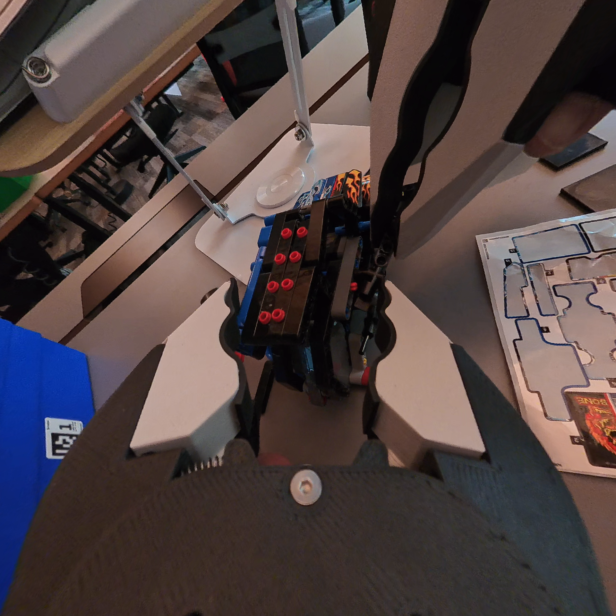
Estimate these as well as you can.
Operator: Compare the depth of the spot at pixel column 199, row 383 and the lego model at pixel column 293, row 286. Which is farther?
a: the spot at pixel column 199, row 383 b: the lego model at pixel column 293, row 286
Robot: b
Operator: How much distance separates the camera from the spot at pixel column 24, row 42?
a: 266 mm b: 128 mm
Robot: b
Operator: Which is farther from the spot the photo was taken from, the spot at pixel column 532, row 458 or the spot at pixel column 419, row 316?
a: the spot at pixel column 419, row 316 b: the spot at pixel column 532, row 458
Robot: a
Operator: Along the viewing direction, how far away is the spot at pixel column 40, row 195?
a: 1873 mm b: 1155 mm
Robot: b
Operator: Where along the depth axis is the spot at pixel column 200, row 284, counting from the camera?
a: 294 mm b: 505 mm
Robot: a
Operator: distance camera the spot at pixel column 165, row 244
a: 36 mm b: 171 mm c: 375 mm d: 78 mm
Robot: c
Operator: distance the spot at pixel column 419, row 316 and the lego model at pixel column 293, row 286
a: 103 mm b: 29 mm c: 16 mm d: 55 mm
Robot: d
